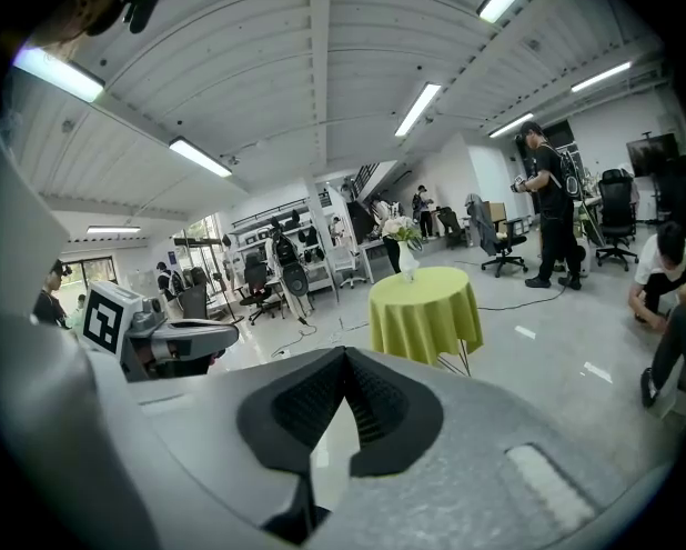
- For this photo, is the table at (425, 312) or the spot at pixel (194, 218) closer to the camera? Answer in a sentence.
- Between the table at (425, 312) and the spot at pixel (194, 218), the one closer to the camera is the table at (425, 312).
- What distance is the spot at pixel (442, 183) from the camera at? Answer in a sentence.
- The z-distance from the camera to the spot at pixel (442, 183) is 3.81m.
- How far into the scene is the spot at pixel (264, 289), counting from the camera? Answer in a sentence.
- In camera coordinates, the spot at pixel (264, 289) has a depth of 3.08m.
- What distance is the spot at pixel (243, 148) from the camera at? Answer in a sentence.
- The spot at pixel (243, 148) sits 2.08m from the camera.
